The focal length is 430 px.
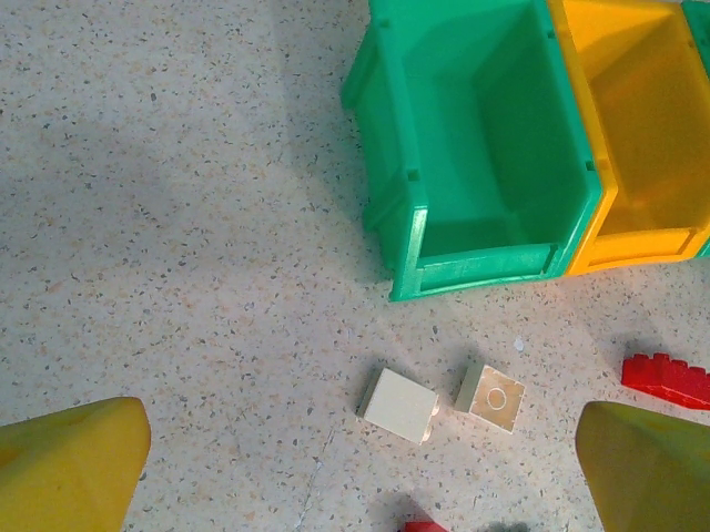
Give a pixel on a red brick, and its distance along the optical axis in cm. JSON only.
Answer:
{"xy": [666, 380], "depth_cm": 28.6}

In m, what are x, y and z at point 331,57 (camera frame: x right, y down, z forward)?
(-0.017, -0.152, 0.313)

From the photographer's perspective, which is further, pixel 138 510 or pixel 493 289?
pixel 493 289

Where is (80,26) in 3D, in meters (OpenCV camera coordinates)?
(-0.173, -0.151, 0.268)

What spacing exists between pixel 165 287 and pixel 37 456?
190 millimetres

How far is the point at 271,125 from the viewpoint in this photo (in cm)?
28.7

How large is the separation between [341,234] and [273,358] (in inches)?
3.51

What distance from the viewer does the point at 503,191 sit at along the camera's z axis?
31.7 cm

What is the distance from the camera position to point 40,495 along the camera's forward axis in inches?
2.52

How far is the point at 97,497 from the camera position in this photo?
0.08 meters

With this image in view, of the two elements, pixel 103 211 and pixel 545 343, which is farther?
pixel 545 343

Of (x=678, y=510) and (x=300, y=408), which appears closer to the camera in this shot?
(x=678, y=510)

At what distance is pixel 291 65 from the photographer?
0.30 m

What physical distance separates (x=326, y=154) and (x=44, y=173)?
16.6 centimetres

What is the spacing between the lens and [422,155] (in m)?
0.31

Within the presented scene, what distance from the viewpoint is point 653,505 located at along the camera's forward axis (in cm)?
7.0

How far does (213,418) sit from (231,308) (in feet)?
0.20

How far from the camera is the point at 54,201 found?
0.24 meters
